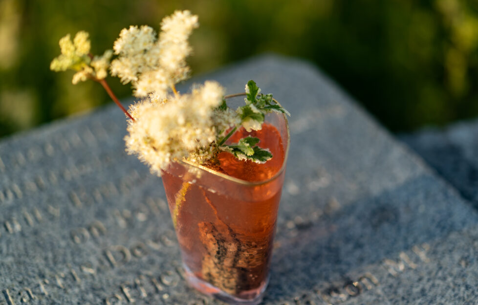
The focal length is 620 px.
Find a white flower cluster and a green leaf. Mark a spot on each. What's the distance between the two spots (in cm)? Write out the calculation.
White flower cluster: at (175, 128), depth: about 37.1 cm
Green leaf: at (248, 150), depth: about 39.5 cm
Offset in the image plane: about 4.6 cm
Depth offset = 39.5 - 37.1 = 2.4 cm
Straight-line distance = sqrt(offset in the image plane^2 + depth offset^2) = sqrt(4.6^2 + 2.4^2) = 5.2 cm
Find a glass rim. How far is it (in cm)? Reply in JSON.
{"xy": [246, 181], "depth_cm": 39.7}
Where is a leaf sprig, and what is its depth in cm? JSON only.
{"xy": [250, 123], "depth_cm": 39.0}
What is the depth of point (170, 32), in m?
0.40
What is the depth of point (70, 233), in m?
0.55
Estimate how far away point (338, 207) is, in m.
0.57
